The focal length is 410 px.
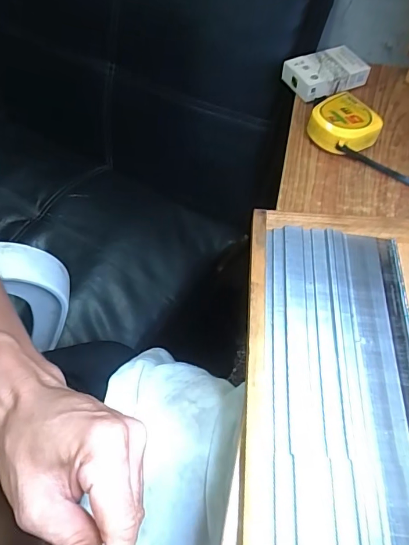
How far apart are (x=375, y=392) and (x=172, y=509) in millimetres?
231

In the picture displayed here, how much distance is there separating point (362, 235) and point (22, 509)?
0.330m

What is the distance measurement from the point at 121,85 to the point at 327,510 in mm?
832

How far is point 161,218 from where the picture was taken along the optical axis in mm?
866

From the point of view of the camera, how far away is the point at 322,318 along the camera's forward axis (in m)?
0.326

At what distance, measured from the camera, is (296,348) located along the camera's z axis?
1.017ft

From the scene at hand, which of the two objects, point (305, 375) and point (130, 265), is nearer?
point (305, 375)

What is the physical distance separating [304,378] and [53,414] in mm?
171

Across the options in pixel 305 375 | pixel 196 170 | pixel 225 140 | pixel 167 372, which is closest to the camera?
pixel 305 375

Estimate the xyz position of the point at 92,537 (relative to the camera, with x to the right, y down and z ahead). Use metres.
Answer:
(-0.063, 0.149, 0.229)

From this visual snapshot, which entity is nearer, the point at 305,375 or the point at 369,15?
the point at 305,375

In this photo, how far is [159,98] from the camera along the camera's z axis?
2.675 feet

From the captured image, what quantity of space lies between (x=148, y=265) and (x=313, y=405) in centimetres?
55.6

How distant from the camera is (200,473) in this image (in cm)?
40.1

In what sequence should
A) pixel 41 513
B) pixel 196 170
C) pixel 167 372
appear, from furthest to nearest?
pixel 196 170
pixel 167 372
pixel 41 513

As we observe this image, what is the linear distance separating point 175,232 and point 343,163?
18.12 inches

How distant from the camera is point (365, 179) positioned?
1.401 feet

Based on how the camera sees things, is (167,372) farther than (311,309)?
Yes

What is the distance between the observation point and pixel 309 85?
1.563 feet

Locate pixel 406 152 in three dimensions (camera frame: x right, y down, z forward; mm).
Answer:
(222, -132, 449)

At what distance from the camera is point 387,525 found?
0.253 m

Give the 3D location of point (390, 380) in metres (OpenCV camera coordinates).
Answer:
(0.138, 0.081, 0.305)

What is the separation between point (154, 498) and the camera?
0.401m
